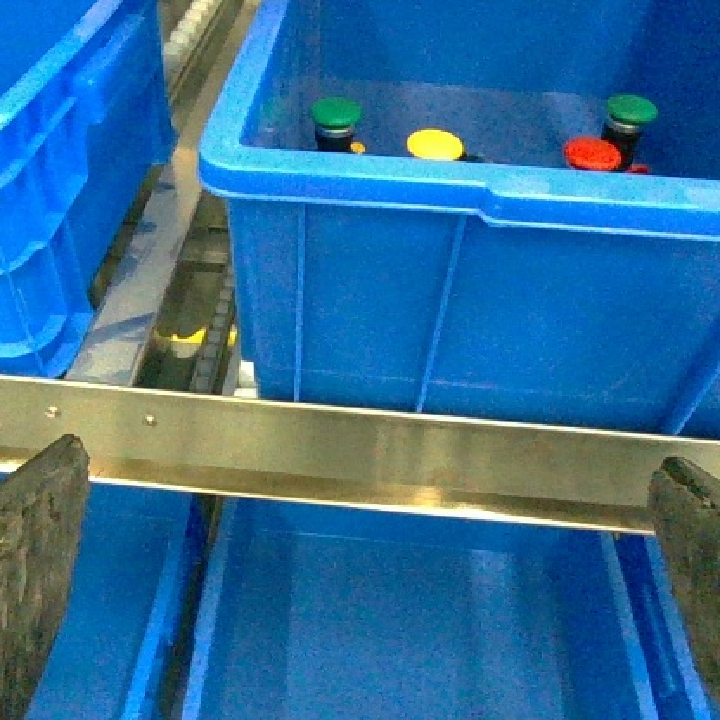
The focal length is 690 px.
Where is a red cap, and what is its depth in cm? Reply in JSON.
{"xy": [587, 153], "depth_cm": 56.1}
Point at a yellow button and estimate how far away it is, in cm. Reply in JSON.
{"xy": [430, 144], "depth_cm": 56.6}
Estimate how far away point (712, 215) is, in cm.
26.6
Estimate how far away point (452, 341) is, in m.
0.34
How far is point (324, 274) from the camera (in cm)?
32.4
